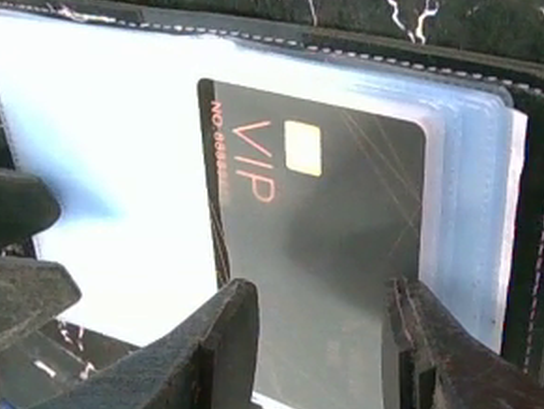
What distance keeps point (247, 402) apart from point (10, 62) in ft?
0.39

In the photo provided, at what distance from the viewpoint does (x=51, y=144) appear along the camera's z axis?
20.7cm

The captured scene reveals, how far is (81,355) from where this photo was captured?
0.903 ft

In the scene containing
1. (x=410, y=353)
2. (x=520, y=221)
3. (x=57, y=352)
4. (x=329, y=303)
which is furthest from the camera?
(x=57, y=352)

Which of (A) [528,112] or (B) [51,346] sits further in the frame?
(B) [51,346]

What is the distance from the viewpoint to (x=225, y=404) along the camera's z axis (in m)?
0.11

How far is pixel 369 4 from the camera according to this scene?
0.14 m

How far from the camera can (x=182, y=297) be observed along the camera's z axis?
0.20 m

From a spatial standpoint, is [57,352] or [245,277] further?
[57,352]

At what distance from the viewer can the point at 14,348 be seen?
311 mm

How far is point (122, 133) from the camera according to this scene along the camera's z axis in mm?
188

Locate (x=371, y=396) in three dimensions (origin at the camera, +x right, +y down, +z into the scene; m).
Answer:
(0.023, 0.045, 0.171)

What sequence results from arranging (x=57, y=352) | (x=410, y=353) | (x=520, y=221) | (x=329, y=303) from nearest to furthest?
(x=410, y=353) < (x=520, y=221) < (x=329, y=303) < (x=57, y=352)

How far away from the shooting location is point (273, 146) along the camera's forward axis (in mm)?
155

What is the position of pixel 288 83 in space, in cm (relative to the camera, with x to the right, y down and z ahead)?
(0.4, -2.4, 14.6)

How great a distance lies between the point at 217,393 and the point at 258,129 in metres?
0.07

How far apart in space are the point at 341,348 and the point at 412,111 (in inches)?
2.50

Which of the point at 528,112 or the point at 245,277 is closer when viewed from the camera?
the point at 528,112

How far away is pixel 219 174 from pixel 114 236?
0.172 feet

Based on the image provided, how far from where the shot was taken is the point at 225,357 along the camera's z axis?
112mm

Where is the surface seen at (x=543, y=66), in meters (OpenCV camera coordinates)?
(0.047, -0.024, 0.124)

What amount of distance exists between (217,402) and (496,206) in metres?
0.06

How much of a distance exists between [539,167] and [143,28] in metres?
0.10
